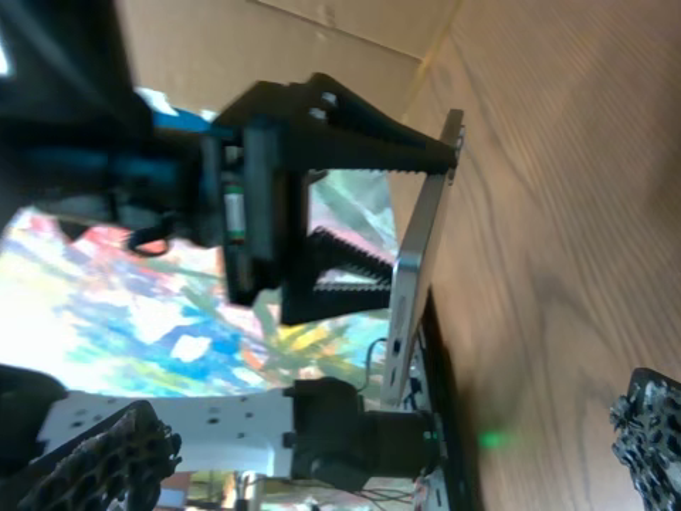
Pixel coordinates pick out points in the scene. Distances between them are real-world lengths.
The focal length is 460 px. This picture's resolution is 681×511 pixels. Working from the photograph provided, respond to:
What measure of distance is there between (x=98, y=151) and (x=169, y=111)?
0.668m

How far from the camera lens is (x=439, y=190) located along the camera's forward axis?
0.600ft

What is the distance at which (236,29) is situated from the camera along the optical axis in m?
0.720

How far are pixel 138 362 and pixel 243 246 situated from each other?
4.454 feet

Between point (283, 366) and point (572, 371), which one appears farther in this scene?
point (283, 366)

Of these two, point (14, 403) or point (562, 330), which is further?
point (14, 403)

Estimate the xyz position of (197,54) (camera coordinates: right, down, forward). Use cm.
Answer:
(-22.6, -32.1, 75.0)

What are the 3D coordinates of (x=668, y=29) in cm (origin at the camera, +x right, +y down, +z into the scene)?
(22.8, -15.7, 29.9)

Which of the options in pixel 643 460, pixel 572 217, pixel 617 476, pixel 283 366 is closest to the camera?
pixel 643 460

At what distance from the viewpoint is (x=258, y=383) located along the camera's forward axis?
59.72 inches

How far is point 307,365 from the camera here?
145.1 centimetres

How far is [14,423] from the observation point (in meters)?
0.363

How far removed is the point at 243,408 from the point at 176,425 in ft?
0.178

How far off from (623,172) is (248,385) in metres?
1.392

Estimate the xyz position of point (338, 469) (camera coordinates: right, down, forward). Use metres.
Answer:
(-0.001, 0.189, 0.408)

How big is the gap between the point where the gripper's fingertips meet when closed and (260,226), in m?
0.124

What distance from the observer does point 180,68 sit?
766 millimetres

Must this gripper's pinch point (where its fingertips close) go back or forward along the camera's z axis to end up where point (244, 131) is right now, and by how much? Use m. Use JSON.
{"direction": "forward", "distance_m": 0.084}

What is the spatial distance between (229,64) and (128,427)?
0.772m

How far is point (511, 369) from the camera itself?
0.394 meters

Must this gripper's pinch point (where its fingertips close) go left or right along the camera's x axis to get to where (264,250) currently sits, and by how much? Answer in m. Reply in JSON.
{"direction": "left", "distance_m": 0.041}

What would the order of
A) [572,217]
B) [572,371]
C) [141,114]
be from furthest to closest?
[572,217] → [572,371] → [141,114]

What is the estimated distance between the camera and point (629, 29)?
334 mm

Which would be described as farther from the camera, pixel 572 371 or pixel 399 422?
pixel 399 422

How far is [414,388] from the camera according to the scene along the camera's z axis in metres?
0.498

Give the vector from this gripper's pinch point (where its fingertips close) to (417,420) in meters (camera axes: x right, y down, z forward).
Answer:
(0.070, 0.130, 0.358)

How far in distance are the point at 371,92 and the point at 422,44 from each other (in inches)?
4.55
